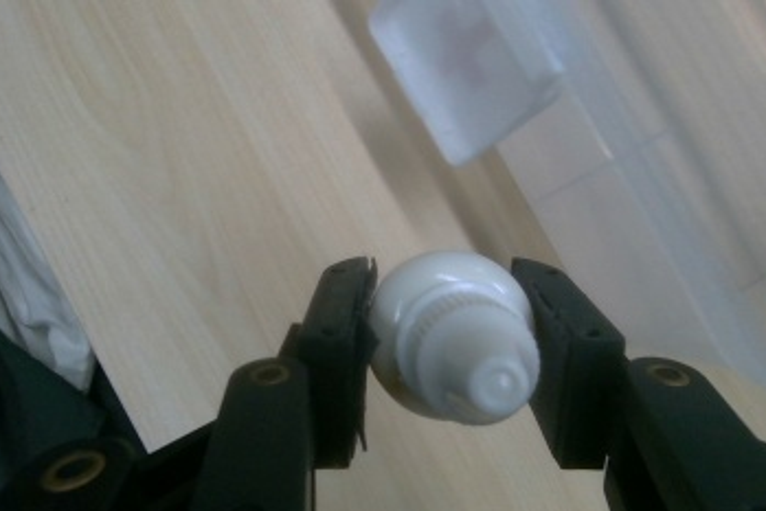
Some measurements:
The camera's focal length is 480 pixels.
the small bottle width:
0.03 m.
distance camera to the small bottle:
0.07 m.
